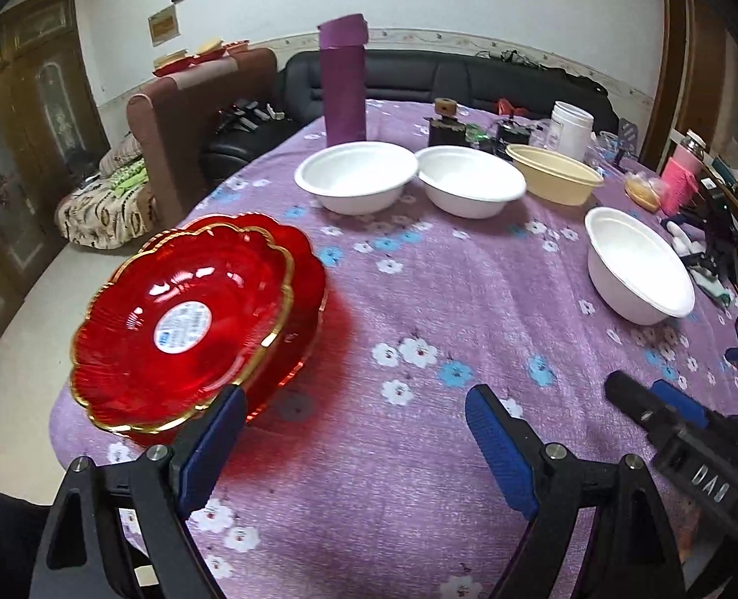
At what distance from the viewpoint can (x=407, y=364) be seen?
8.16 inches

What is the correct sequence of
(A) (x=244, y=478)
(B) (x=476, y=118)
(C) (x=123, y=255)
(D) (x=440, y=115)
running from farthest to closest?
(C) (x=123, y=255) → (B) (x=476, y=118) → (D) (x=440, y=115) → (A) (x=244, y=478)

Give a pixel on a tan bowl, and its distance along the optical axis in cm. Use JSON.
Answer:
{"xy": [555, 173], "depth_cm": 29.1}

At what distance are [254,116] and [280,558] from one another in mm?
1617

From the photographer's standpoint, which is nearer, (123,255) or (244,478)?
(244,478)

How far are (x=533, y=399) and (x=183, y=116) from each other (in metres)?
1.46

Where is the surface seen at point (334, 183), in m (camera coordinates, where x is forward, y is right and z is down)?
(0.344, -0.040, -0.137)

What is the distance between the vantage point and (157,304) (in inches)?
7.26

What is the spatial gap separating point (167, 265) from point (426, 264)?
220 mm

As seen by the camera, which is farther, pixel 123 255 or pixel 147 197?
pixel 123 255

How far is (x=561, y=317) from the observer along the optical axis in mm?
231

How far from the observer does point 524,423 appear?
0.269 feet

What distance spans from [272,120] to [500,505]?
5.408 feet

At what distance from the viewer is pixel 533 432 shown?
7.7cm

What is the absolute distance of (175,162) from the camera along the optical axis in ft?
3.40

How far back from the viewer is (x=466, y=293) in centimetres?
24.8

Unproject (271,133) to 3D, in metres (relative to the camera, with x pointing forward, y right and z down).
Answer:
(1.244, -0.454, -0.786)

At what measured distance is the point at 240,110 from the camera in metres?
1.20

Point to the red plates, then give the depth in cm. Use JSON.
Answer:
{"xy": [192, 326], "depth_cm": 17.4}
